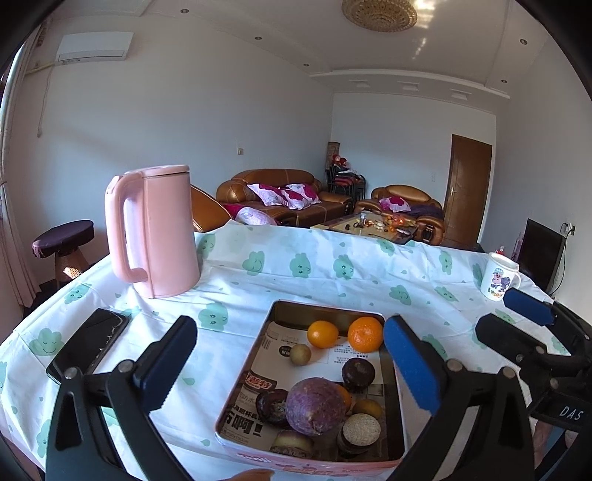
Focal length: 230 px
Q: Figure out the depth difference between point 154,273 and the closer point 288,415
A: approx. 0.181 m
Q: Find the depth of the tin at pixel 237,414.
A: approx. 0.166 m
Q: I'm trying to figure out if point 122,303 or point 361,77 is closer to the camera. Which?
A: point 122,303
